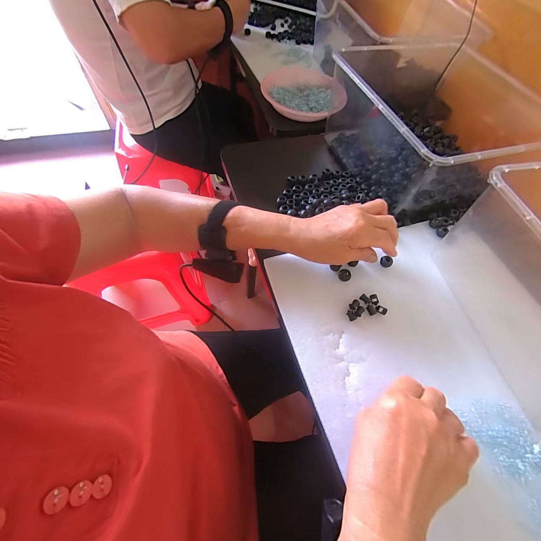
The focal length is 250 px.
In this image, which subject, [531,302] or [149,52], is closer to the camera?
[531,302]

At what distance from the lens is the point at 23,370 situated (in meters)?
0.168

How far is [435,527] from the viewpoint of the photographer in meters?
0.244

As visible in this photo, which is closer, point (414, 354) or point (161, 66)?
point (414, 354)

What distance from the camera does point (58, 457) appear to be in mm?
159

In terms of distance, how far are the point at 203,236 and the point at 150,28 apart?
0.510 metres

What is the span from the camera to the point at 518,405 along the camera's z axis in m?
0.293

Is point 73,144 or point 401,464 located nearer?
point 401,464

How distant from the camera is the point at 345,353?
1.024ft

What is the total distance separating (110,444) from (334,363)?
0.755ft

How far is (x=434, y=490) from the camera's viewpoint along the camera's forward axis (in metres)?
0.188

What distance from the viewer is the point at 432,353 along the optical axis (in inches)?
12.52

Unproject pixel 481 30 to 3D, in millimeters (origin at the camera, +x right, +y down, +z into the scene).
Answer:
(458, -520, 538)

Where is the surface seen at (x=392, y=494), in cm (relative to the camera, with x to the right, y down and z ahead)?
(9.0, 16.4, 18.2)

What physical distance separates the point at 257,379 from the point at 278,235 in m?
0.349

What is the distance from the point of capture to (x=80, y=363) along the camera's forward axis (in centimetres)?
19.7

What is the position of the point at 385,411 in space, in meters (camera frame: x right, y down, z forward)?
(0.098, 0.119, 0.210)

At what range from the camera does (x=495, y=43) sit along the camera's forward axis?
1.756 ft

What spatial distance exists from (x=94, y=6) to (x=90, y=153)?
126.8 centimetres

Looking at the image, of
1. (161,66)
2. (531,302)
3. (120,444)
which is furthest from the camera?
(161,66)

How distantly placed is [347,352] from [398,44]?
21.82 inches

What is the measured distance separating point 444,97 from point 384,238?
1.997 feet

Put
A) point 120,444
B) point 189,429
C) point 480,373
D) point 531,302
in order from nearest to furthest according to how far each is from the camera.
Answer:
point 120,444 → point 189,429 → point 480,373 → point 531,302
